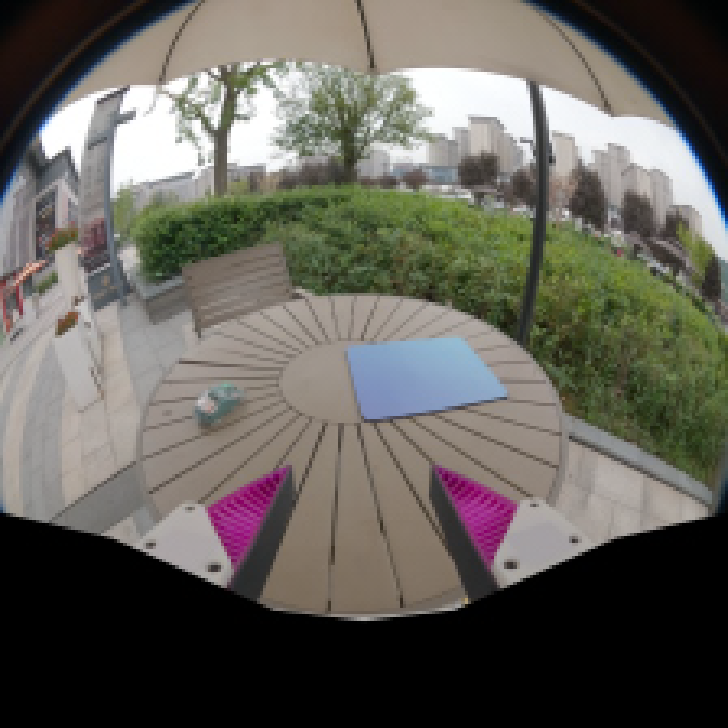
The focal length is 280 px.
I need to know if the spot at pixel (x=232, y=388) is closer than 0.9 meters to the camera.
yes
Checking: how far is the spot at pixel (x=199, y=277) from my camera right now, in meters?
1.015 meters
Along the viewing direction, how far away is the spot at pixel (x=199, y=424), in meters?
0.399 meters
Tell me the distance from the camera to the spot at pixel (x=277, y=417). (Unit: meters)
0.421 meters
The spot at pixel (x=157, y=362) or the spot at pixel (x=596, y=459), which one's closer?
the spot at pixel (x=596, y=459)
